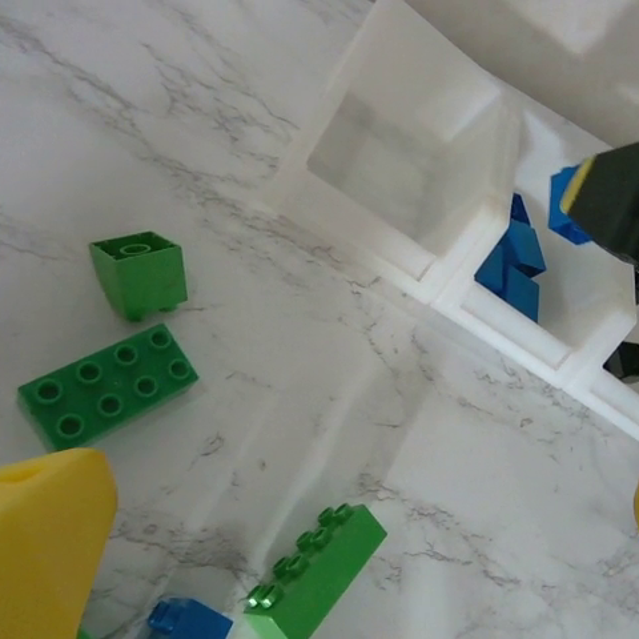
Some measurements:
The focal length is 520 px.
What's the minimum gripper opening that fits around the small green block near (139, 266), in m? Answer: 0.038 m
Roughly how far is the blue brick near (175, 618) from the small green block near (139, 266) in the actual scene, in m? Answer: 0.144 m
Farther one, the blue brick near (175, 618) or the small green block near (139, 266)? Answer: The small green block
